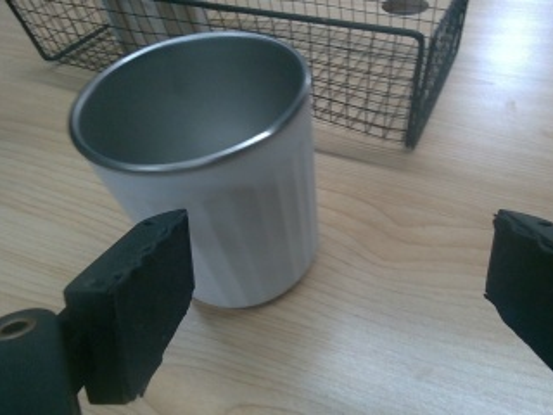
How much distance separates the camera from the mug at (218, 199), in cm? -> 12.4 cm.
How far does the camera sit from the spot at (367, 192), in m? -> 0.229 m.
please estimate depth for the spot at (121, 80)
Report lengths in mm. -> 158 mm.
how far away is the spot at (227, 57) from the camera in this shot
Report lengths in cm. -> 16.9 cm.
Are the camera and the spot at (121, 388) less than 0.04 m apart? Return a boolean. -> False
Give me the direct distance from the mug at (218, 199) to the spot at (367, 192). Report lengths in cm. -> 12.9 cm.
